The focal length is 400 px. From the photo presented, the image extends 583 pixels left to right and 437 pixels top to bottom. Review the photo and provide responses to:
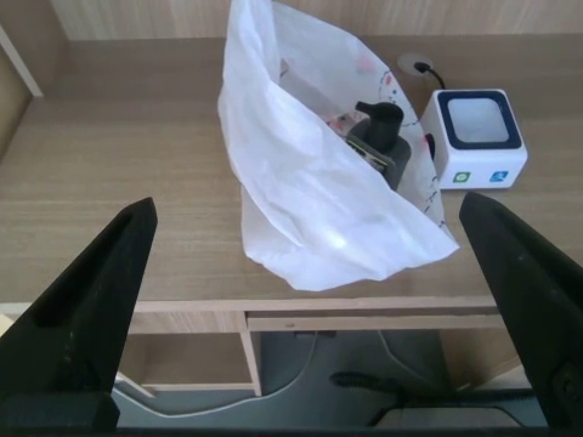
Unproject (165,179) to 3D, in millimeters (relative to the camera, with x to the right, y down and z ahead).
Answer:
(-157, -49, 495)

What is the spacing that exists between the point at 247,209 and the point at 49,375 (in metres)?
0.367

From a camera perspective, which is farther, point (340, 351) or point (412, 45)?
point (340, 351)

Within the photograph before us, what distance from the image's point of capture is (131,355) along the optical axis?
86.3 centimetres

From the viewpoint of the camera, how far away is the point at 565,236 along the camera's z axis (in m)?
0.480

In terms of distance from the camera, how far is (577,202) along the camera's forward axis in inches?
20.09

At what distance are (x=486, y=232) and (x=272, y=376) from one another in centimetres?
102.3

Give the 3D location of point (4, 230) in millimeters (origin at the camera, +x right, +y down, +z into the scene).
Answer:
(-332, 13, 443)

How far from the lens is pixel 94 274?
0.094 metres

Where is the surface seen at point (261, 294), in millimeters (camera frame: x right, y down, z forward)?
(-31, 80, 415)

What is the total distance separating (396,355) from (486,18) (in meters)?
0.818

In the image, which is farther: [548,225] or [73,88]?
[73,88]

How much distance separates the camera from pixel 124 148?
1.713 ft

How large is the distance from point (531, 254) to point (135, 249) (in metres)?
0.104

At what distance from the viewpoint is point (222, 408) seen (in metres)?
0.996

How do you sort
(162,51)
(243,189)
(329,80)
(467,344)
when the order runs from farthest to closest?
(467,344)
(162,51)
(329,80)
(243,189)

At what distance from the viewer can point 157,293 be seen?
0.408 meters

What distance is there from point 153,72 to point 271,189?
1.179 feet

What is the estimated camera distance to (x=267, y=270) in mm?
431

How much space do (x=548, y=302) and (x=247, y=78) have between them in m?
0.371

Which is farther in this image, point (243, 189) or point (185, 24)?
point (185, 24)

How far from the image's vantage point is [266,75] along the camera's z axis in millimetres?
379

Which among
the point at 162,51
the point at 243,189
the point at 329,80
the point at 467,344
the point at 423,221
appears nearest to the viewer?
the point at 423,221
